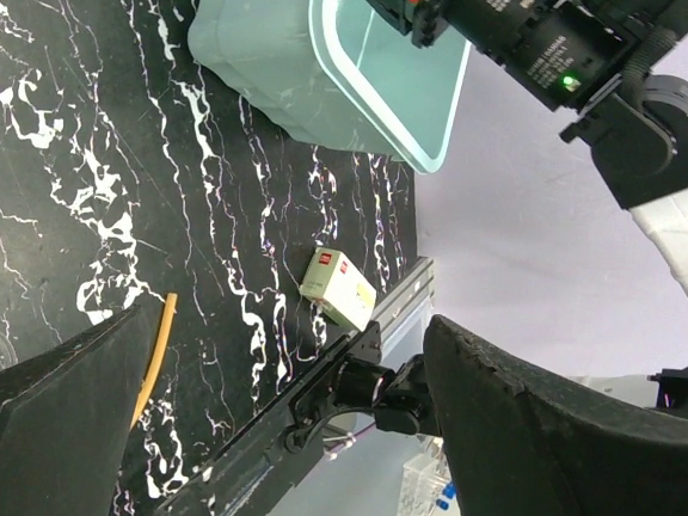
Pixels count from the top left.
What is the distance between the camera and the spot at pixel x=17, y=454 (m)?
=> 0.072 metres.
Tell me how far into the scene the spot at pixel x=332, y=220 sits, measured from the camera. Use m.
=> 0.597 metres.
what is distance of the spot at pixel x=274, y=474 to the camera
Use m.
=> 0.565 metres.
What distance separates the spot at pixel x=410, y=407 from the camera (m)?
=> 0.571 metres.
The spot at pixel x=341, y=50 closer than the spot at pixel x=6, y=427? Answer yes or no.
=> No.
